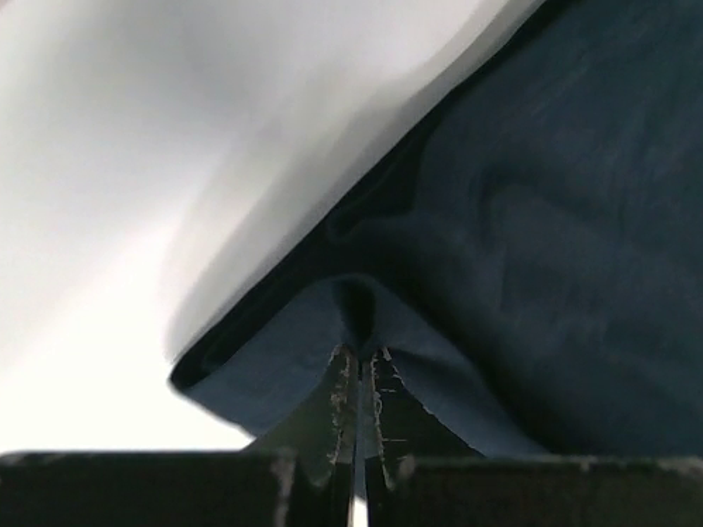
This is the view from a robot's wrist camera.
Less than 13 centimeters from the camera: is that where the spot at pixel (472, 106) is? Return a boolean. False
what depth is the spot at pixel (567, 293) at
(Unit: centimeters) 22.7 centimeters
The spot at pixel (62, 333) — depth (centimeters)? 18.9 centimeters
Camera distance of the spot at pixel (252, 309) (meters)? 0.200 meters
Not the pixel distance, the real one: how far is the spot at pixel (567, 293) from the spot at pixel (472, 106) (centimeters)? 9.1 centimeters
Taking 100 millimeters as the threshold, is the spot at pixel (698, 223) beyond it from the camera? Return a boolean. True
